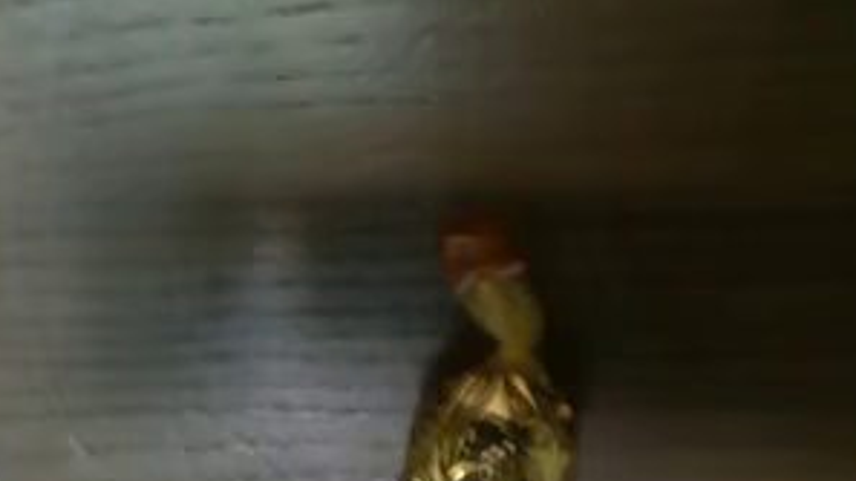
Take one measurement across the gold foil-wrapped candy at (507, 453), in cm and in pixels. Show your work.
Actual span: about 2.0 cm
Endpoints: (409, 436), (571, 465)
Span in pixels = sqrt((571 - 409)^2 + (465 - 436)^2) = 165 px
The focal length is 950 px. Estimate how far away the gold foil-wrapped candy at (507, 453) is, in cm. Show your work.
Distance from the camera = focal length * actual span / span in pixels = 950 * 2.0 / 165 = 11.5 cm
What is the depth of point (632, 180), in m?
0.115
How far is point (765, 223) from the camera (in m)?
0.116
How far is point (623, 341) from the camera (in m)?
0.121
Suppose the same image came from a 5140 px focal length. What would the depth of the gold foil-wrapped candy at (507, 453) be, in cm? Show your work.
Distance from the camera = focal length * actual span / span in pixels = 5140 * 2.0 / 165 = 62.3 cm
